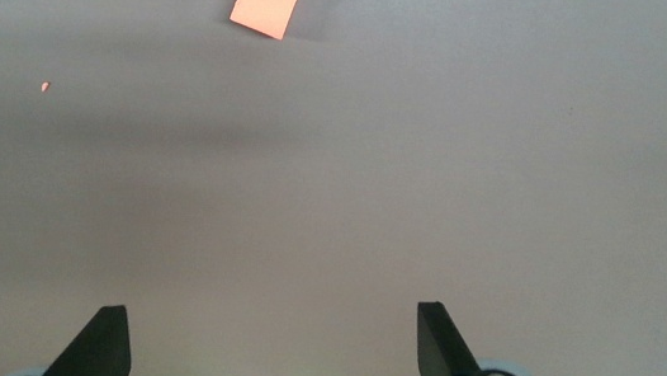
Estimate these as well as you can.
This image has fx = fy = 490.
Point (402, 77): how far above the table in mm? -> 0
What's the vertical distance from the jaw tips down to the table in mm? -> 457
